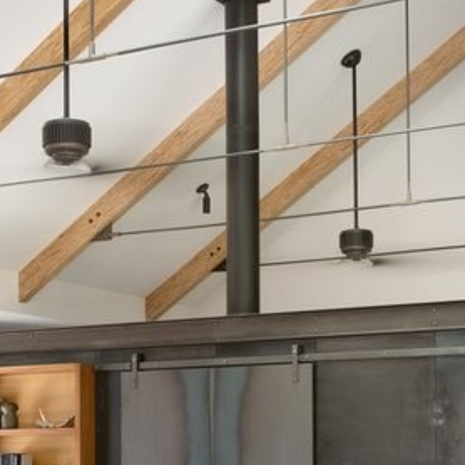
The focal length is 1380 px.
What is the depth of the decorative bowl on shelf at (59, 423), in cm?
911.7
